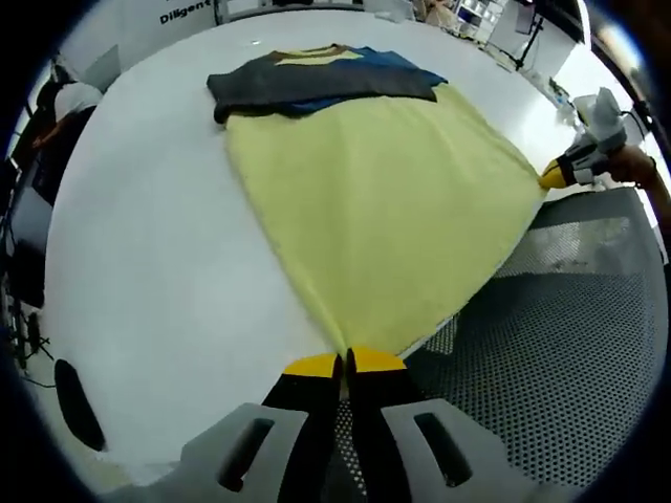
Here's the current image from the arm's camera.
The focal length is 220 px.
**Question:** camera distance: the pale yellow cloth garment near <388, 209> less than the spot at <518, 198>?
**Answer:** Yes

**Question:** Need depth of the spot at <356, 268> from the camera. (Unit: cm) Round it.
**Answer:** ~14 cm

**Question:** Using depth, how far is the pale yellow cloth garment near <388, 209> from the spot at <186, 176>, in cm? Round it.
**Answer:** ~17 cm

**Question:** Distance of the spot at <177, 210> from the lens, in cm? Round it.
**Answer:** ~14 cm

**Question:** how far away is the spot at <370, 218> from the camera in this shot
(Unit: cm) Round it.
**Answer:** ~15 cm

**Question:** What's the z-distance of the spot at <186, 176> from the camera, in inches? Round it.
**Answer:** ~6 in

